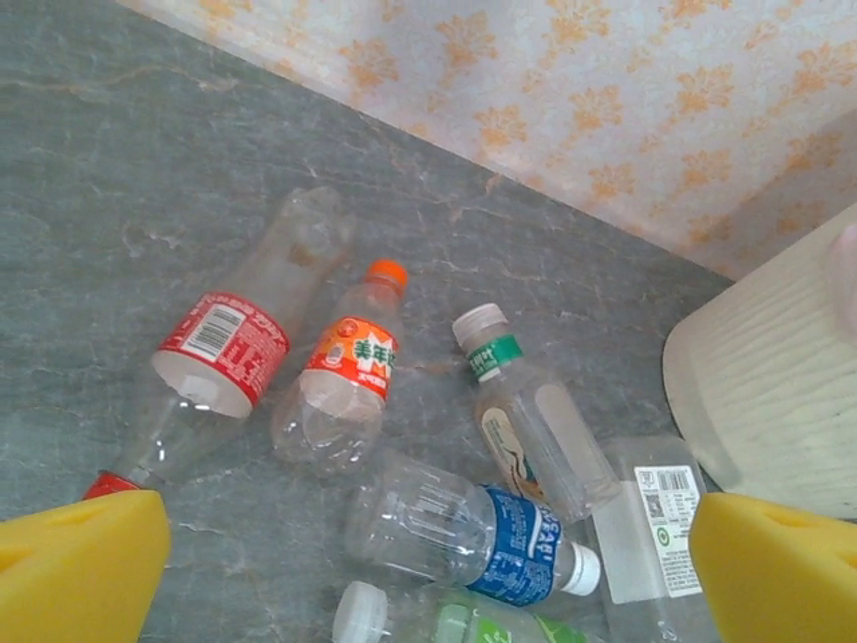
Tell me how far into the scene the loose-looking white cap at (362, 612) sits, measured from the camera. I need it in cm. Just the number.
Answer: 26.6
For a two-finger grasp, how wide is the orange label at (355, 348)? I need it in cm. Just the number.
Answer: 4.6
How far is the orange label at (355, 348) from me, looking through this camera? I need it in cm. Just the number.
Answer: 31.9
